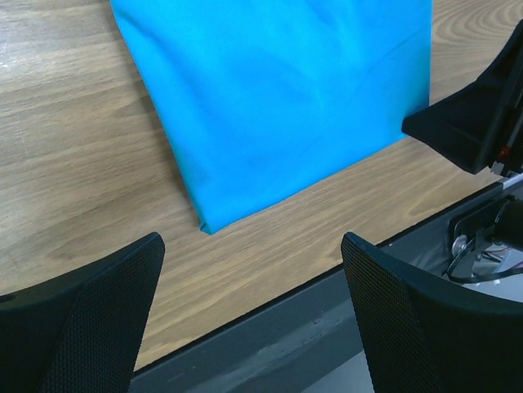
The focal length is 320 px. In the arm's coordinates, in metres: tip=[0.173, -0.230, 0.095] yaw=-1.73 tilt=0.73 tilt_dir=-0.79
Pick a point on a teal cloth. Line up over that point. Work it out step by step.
Teal cloth: at (274, 93)
Spot straight below the gripper: (203, 200)
Gap right in the picture ≈ 0.053 m
Gap up in the picture ≈ 0.066 m
Picture right, in the arm's axes = (cos(yaw), sin(yaw)) = (cos(-1.73), sin(-1.73)) = (-0.159, -0.987)
Picture up, in the arm's axes = (-sin(yaw), cos(yaw)) = (0.987, -0.159)
Move = gap right * picture right + gap up * picture up = 0.053 * (-0.159, -0.987) + 0.066 * (0.987, -0.159) = (0.057, -0.063) m
Target = tip + move = (0.173, -0.230) + (0.057, -0.063) = (0.230, -0.293) m
Distance to move = sqrt(0.057^2 + (-0.063)^2) = 0.085 m
Lined up already (within 0.02 m)? 0.085 >= 0.02, so no
